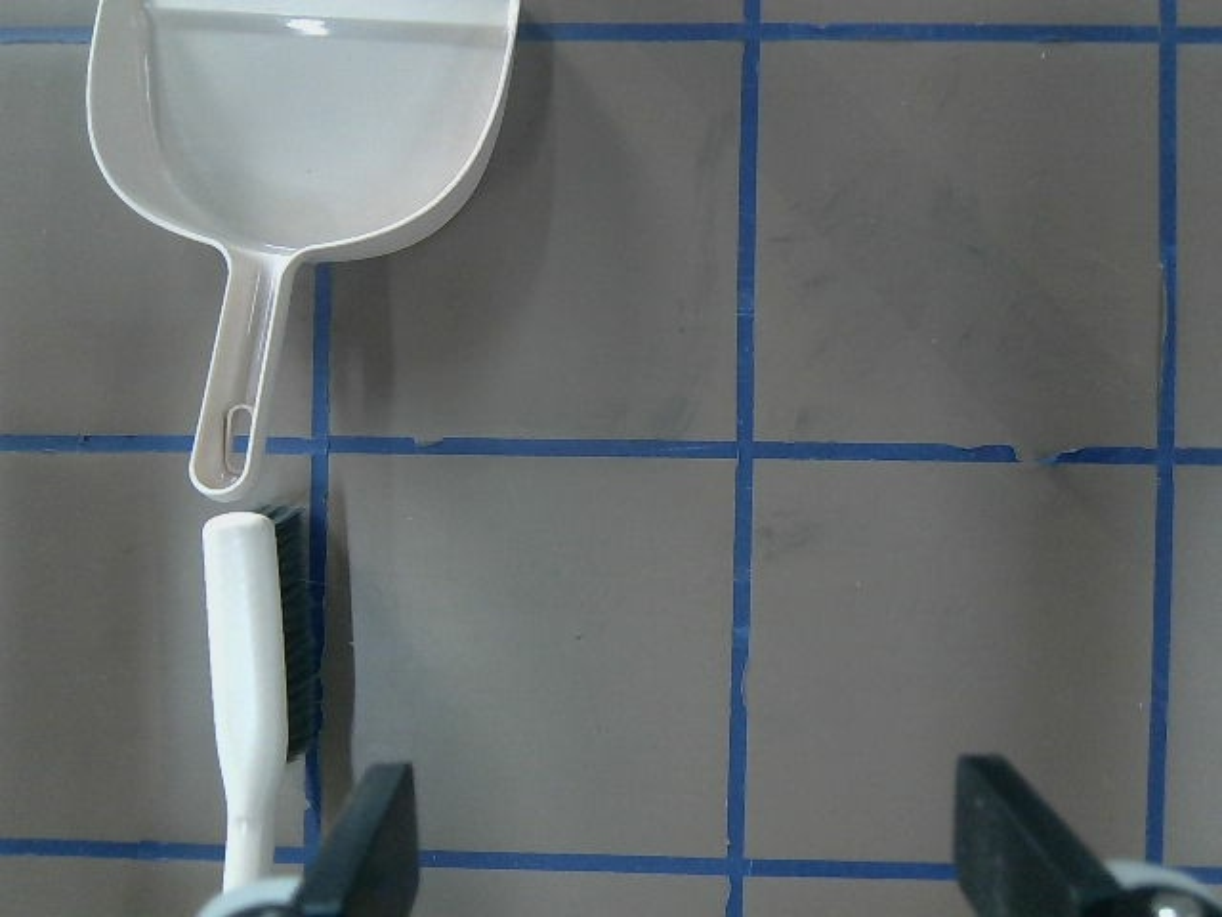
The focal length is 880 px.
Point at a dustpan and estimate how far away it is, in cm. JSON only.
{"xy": [281, 132], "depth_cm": 50.7}
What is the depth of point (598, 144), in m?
0.502
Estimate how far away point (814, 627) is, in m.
0.501
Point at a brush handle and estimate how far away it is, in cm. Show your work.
Pixel: (239, 539)
Opposite edges: (238, 512), (260, 876)
Apparent span = sqrt((260 - 238)**2 + (876 - 512)**2) = 365 px
Real span ~ 18.7 cm
Distance from the camera = focal length * real span / apparent span = 880 * 18.7 / 365 = 45.1 cm
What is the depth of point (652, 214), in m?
0.502
